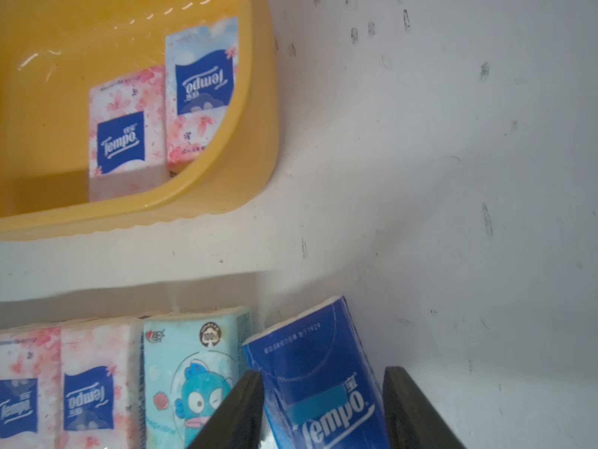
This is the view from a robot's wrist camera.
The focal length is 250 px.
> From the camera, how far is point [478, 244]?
13.0 centimetres
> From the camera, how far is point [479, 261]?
12.9 centimetres
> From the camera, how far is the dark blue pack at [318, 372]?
10.1 centimetres
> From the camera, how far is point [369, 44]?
15.5 centimetres
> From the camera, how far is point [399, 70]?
15.0 centimetres
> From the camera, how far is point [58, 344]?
13.7 centimetres
